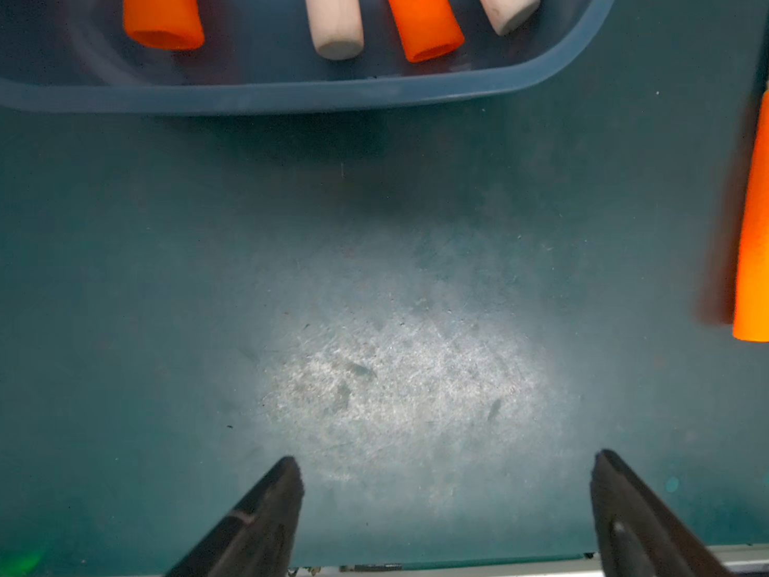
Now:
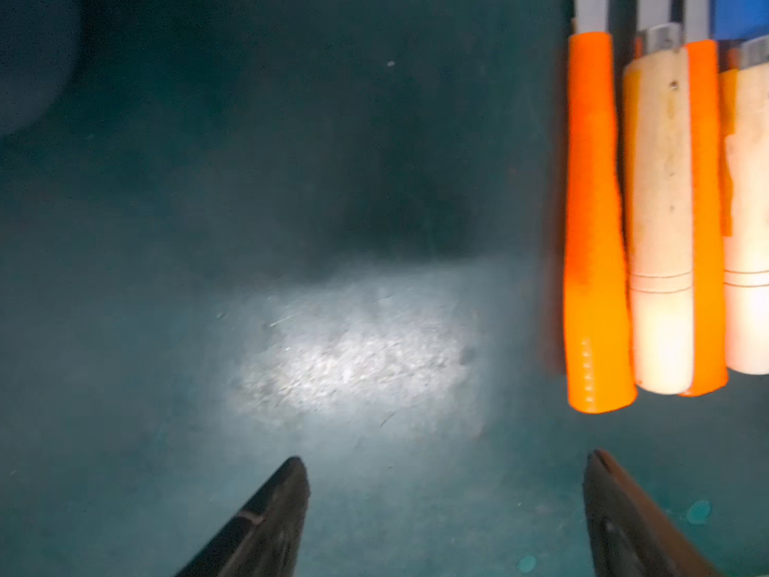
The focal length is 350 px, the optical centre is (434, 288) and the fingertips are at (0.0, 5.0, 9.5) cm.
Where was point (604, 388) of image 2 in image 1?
[762, 324]
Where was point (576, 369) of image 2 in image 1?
[744, 308]
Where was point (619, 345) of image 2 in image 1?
out of view
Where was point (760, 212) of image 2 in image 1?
out of view
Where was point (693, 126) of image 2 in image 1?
out of view
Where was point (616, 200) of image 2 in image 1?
out of view
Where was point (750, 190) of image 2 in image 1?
out of view
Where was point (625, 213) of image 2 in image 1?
out of view
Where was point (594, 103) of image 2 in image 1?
out of view
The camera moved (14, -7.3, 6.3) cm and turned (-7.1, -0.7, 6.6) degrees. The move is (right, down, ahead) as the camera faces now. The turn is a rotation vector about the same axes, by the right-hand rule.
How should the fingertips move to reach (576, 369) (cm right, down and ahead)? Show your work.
In image 1: (744, 308)
Lens distortion: small
With the camera's turn undone = (744, 308) rotated by (7.1, 0.7, -6.6) degrees = (752, 228)
Disparity in x = 752 - 576 = 176 px
Pixels from centre = 752 - 434 = 318 px
Depth = (focal length × move right - pixels from centre × move ahead) / disparity = (350 × 14 - 318 × 6.3) / 176 = (4900 - 2003.4) / 176 = 2896.6 / 176 = 16.5 cm
Right of the camera ≈ 6.7 cm
Down from the camera ≈ 3.6 cm
Offset = (right, down, depth) - fingertips = (6.7, 3.6, 16.5) - (0.0, 5.0, 9.5) = (6.7, -1.4, 7.0) cm
Would closing now pinch that exact spot? no
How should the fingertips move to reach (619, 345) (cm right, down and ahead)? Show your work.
In image 1: out of view, so can't triangulate
Estimated depth ≈ 15.3 cm
Right of the camera ≈ 8.1 cm
Down from the camera ≈ 2.3 cm
Offset = (right, down, depth) - fingertips = (8.1, 2.3, 15.3) - (0.0, 5.0, 9.5) = (8.1, -2.7, 5.8) cm
Would closing now pinch that exact spot? no
